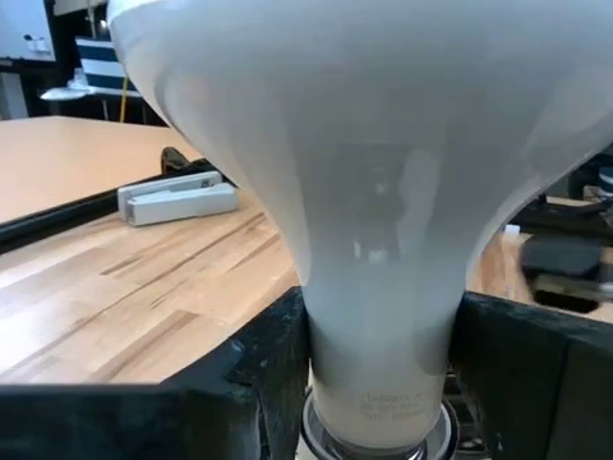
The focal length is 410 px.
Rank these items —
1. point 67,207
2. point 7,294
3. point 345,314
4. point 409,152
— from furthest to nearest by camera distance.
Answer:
point 67,207 > point 7,294 > point 345,314 > point 409,152

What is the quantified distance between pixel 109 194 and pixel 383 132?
1.563 ft

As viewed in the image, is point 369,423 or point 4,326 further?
point 4,326

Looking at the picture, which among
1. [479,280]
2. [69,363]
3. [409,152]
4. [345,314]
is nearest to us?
[409,152]

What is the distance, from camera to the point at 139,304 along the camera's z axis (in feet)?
0.964

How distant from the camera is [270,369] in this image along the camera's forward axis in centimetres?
6.5

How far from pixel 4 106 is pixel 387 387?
4101mm

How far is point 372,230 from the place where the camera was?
0.222 ft

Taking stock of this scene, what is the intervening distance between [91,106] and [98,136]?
6.302ft

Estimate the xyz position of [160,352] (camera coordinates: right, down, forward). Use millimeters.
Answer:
(-86, 72, 247)

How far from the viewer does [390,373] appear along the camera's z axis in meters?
0.086

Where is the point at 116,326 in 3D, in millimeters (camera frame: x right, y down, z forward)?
(-121, 62, 269)

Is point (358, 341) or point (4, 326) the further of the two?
point (4, 326)

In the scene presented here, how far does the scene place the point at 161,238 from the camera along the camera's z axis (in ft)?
1.330

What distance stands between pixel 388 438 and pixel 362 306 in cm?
3.7

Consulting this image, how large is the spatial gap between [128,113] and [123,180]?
2026 mm

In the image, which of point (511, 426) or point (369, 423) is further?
point (369, 423)

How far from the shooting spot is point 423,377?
0.293 ft

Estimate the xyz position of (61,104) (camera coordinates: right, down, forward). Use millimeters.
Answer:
(-1468, -756, 2553)

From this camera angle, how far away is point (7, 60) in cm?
324.1

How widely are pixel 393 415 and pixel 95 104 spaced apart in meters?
2.865

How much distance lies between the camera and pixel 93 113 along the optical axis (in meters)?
2.567

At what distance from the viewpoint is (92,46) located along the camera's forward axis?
2.284 m
